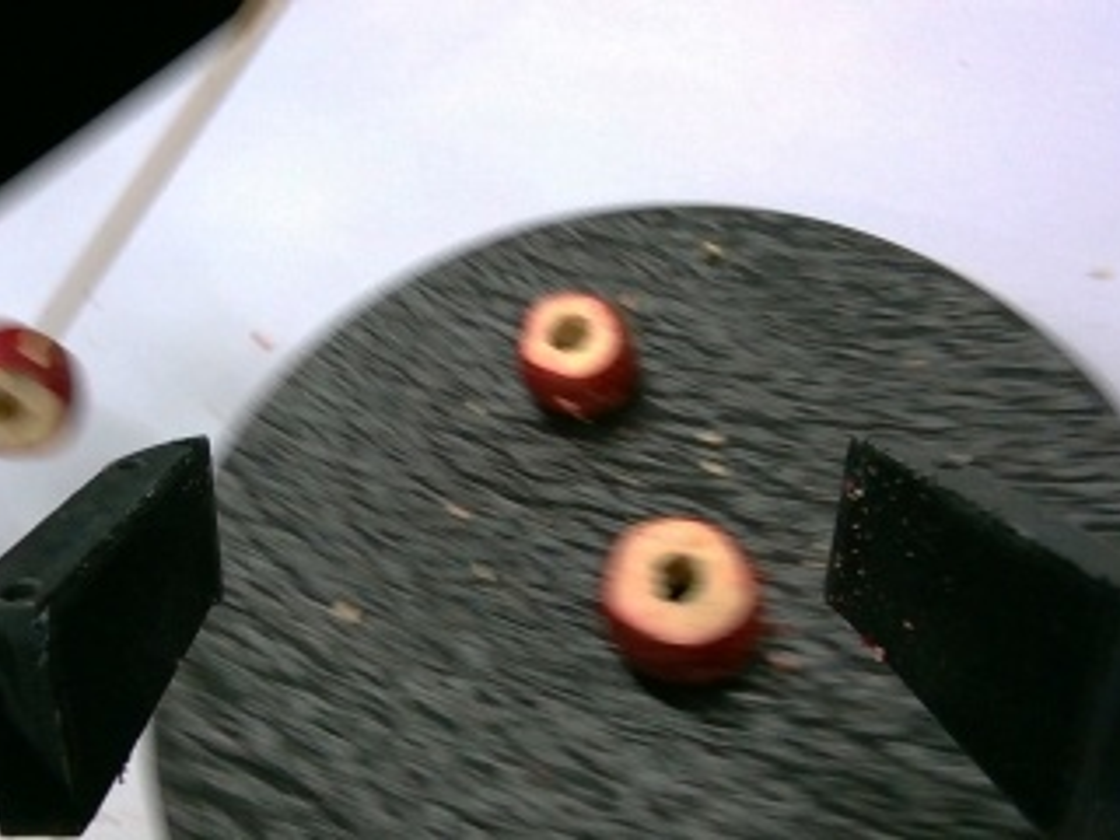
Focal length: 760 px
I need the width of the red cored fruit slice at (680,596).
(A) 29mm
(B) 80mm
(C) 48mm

(A) 29mm

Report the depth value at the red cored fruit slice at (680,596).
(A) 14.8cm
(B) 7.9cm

(A) 14.8cm

